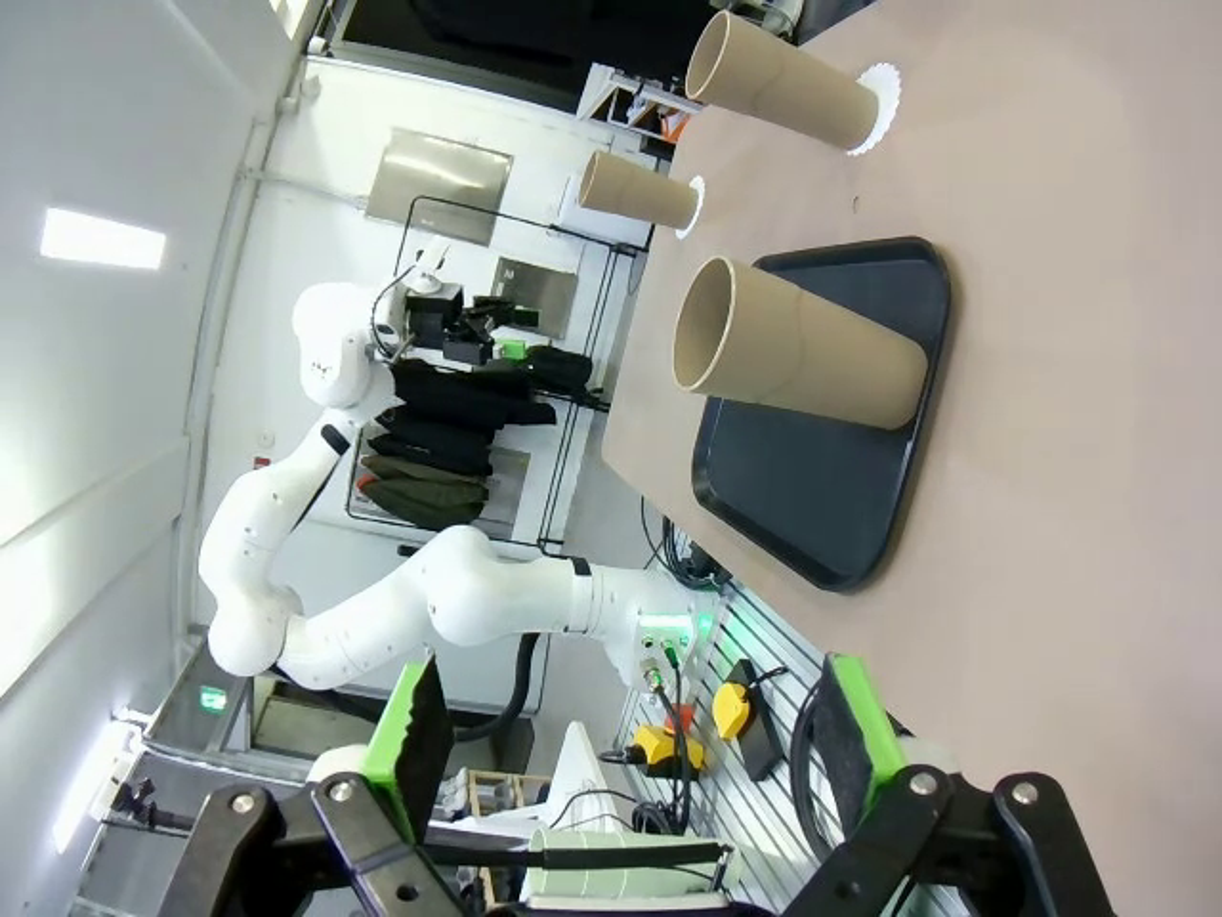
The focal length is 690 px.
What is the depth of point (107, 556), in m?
2.928
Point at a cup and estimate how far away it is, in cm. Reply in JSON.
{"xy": [757, 339], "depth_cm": 38.1}
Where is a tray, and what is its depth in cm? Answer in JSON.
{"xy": [808, 486], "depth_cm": 55.3}
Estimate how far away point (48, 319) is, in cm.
207.5
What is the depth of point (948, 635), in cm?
37.5
